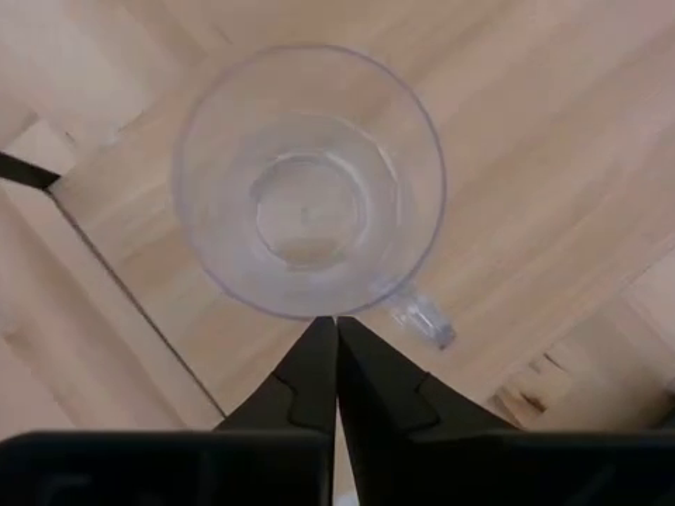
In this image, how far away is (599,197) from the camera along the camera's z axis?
9.15 inches

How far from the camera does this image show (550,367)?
258 mm

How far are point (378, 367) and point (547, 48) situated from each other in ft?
0.705

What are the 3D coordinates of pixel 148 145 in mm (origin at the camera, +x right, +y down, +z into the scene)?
(-90, -51, 212)

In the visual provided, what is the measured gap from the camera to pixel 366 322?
0.714ft

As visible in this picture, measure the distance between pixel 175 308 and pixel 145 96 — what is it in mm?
123

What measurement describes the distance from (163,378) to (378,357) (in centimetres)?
19.3

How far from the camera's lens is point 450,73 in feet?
0.741

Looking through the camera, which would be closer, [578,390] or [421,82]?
[421,82]

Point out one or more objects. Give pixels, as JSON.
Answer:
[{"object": "clear glass cup", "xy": [308, 183]}]

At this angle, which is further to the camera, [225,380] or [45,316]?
[45,316]

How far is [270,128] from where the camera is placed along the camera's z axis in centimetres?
21.7

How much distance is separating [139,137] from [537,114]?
192 mm

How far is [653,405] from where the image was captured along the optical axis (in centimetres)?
26.2

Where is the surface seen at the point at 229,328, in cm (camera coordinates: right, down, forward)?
(-5.0, 3.5, 20.8)

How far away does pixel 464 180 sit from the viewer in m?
0.225

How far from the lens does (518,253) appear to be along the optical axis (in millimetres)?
228
